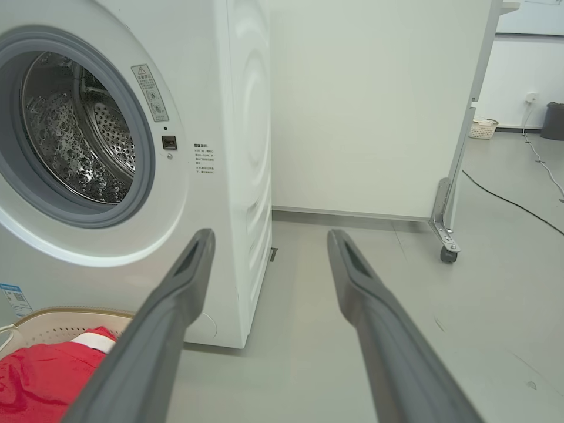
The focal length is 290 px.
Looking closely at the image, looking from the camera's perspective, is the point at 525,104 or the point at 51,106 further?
the point at 525,104

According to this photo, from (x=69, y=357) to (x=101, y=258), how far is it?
0.18m

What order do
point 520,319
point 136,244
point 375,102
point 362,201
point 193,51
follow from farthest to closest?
point 362,201
point 375,102
point 520,319
point 136,244
point 193,51

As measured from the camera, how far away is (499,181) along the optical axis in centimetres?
161.6

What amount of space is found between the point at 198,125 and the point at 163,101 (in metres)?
0.06

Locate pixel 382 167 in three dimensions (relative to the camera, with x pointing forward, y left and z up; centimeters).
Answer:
(98.7, -32.7, 14.3)

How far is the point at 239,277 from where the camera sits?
0.52m

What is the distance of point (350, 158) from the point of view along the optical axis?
3.227 feet

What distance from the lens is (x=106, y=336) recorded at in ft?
1.66

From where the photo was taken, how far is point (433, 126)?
0.91 metres

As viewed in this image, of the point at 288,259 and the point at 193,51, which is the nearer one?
the point at 193,51

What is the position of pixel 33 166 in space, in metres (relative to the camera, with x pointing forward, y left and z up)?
(0.511, 0.470, 0.087)

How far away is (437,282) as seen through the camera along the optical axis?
2.836ft

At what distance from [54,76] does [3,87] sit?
0.20 m

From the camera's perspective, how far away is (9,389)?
15.44 inches

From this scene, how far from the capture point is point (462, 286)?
0.84 metres

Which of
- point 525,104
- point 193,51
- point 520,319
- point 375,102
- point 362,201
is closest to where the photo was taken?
point 193,51

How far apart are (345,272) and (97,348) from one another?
1.883 feet

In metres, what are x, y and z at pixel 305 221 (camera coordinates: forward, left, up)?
(1.183, -0.092, -0.041)

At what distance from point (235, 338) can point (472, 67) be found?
916 mm

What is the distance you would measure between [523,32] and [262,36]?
108.10 inches

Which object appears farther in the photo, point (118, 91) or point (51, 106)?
point (51, 106)

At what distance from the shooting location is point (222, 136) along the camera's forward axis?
1.302ft
